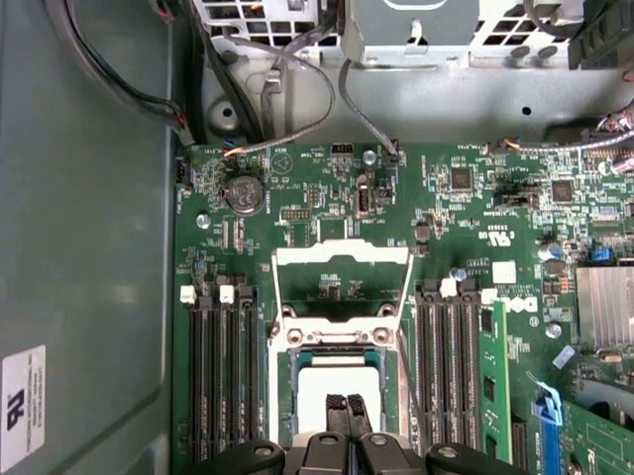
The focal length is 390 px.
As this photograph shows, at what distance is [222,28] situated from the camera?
0.215 meters

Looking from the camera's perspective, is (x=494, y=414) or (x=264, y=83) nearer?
(x=494, y=414)

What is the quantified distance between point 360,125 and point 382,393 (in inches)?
6.16

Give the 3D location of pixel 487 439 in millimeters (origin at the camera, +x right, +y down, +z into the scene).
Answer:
(87, 101, 198)

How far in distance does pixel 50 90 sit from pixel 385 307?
0.572ft

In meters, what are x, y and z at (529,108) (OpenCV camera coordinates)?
(0.131, -0.083, 0.240)

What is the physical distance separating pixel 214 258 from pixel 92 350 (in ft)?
0.284

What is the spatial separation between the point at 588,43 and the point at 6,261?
0.762ft

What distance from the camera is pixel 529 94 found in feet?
0.790

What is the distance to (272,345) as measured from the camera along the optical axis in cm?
21.2

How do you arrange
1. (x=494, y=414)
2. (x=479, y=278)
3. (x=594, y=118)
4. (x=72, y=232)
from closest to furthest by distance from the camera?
1. (x=72, y=232)
2. (x=494, y=414)
3. (x=479, y=278)
4. (x=594, y=118)

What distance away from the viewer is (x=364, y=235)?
218 millimetres

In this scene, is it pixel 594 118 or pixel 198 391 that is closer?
pixel 198 391

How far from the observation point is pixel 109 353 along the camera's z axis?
154mm

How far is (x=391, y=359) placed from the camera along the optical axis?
0.213m

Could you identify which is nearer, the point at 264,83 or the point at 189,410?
the point at 189,410

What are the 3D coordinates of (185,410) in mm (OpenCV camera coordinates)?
(-71, 91, 211)

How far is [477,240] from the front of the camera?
220 mm

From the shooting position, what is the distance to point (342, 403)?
14.3 centimetres

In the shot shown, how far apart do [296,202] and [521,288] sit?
13.5 cm

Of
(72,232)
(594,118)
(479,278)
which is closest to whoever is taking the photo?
(72,232)

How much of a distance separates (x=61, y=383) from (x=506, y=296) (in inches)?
8.27

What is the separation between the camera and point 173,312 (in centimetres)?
21.5
